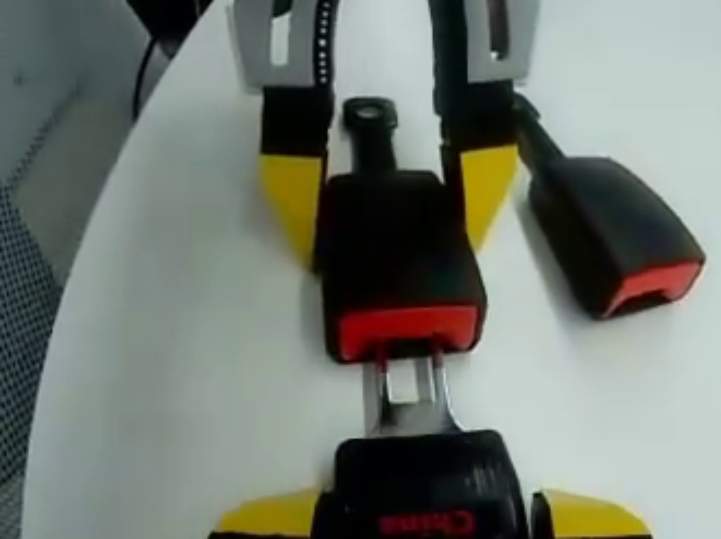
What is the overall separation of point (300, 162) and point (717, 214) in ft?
0.72

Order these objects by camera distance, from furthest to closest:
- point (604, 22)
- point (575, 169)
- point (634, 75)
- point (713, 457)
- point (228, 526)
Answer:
1. point (604, 22)
2. point (634, 75)
3. point (575, 169)
4. point (713, 457)
5. point (228, 526)

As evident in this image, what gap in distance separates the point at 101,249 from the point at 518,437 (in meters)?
0.19

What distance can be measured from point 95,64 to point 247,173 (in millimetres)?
164

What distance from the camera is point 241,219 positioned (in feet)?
0.64

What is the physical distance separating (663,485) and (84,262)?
246 mm

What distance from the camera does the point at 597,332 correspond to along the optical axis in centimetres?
15.7

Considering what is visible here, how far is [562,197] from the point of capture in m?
0.17

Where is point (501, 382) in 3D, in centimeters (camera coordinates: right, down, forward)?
(4.7, 3.8, 14.6)

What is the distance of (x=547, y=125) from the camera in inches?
9.27

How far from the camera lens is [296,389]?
0.479ft

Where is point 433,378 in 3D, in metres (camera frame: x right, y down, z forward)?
(0.022, 0.034, 0.139)

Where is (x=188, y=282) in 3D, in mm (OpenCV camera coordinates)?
(-68, 4, 174)

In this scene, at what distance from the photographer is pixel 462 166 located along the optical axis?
0.15 meters

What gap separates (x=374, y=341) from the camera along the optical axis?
0.464ft

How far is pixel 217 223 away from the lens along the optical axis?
7.62 inches

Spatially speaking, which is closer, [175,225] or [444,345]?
[444,345]

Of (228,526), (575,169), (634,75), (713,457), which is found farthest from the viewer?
(634,75)

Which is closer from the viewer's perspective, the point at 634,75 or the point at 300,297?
the point at 300,297

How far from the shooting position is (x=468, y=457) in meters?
0.11

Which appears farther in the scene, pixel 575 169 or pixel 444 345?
pixel 575 169

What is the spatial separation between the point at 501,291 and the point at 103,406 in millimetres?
153

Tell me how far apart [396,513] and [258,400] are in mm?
61
